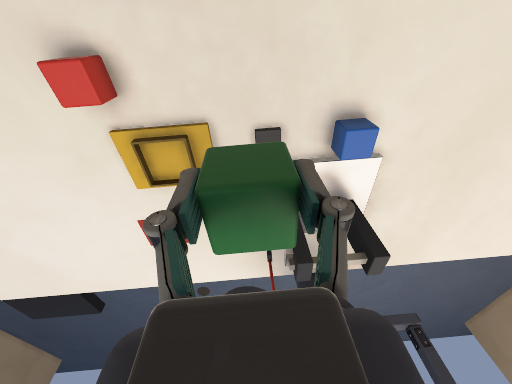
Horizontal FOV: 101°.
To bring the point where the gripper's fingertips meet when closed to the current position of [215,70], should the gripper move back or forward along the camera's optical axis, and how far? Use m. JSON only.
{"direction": "forward", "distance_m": 0.206}

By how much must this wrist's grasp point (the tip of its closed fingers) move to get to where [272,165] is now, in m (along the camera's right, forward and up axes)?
(0.015, -0.008, 0.014)

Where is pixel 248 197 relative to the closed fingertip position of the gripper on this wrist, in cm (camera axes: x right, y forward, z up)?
(0.0, -1.9, -0.5)

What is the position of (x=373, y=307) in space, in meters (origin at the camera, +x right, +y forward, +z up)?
(1.532, 2.750, -1.506)

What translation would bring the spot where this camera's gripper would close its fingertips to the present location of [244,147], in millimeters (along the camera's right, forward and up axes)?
(-4, 14, 29)

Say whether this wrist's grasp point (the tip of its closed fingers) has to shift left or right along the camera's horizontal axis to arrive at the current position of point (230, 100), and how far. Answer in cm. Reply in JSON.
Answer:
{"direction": "left", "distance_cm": 4.0}

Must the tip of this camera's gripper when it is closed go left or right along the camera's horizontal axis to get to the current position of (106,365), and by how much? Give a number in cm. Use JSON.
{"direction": "left", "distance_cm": 2.9}

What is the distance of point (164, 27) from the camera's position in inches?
12.05

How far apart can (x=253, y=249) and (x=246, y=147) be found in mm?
72

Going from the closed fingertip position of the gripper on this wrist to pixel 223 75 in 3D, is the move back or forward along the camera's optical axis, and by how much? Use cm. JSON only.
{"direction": "forward", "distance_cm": 21.2}

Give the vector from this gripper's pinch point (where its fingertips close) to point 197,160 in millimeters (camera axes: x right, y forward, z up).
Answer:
(-114, 290, 61)

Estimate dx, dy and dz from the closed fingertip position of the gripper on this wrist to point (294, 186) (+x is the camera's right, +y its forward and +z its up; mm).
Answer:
(26, -21, 1)

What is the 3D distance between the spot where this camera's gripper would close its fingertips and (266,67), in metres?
0.290

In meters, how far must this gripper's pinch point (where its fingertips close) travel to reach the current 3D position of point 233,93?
0.286

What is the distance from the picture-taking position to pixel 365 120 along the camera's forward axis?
391 millimetres

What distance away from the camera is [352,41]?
12.99 inches

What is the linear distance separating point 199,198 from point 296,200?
0.055 meters

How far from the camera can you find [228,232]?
13.4cm

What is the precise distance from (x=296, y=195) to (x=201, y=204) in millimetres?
54

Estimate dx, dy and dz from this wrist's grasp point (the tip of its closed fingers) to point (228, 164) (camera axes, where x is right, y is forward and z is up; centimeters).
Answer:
(-1.3, -0.4, 1.5)
